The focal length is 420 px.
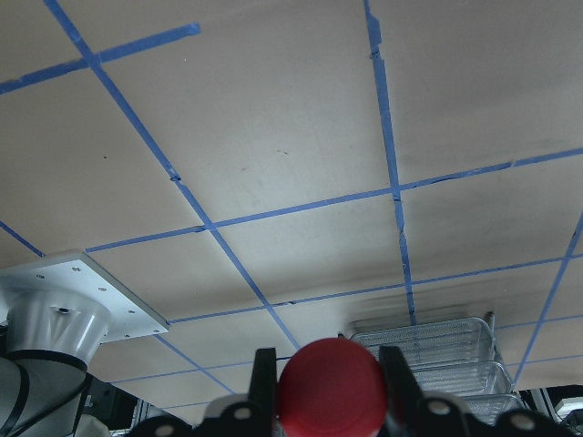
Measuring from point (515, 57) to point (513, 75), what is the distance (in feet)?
0.06

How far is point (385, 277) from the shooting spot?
26.30 inches

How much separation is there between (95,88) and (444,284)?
0.57 m

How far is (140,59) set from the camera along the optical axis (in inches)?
14.39

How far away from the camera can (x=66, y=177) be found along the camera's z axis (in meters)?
0.47

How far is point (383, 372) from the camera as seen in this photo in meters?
0.14

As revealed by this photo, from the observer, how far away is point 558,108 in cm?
42.1

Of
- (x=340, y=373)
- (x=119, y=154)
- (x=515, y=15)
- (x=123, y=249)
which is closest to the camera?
(x=340, y=373)

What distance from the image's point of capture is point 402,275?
665mm

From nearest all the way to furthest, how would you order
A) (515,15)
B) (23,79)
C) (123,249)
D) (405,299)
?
(515,15) < (23,79) < (123,249) < (405,299)

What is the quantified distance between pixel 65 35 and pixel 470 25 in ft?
1.10

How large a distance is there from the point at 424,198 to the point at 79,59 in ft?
1.30

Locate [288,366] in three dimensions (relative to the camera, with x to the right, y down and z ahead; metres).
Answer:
(-0.002, 0.051, 0.147)

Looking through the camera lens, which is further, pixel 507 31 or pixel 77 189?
pixel 77 189

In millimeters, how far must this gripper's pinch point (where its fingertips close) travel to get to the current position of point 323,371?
21

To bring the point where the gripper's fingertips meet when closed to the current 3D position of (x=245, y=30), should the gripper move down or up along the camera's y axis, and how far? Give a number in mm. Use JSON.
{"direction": "up", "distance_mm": 214}

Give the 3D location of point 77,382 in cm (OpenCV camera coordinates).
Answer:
(-31.8, 23.9, 62.0)

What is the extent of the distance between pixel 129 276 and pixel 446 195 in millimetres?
466

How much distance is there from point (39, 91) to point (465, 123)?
0.41 metres

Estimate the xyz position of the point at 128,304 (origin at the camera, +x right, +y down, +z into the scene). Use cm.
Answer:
(-26.7, 13.7, 68.4)

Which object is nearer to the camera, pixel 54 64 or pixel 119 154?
pixel 54 64

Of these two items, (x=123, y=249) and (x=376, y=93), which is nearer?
(x=376, y=93)

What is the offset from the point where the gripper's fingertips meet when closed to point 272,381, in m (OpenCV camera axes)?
(-0.019, -0.007, -0.028)

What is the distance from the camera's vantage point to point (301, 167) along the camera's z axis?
47.3 cm

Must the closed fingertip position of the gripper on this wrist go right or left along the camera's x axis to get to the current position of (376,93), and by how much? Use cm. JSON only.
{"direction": "right", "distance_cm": 6.6}

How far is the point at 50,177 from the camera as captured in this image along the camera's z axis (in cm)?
47.1

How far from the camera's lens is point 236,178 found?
0.48m
